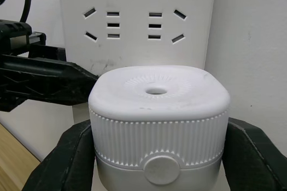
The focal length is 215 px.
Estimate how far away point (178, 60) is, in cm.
11.7
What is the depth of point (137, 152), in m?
0.074
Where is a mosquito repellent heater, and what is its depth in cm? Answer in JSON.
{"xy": [159, 121], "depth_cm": 7.0}
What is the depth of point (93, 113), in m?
0.077
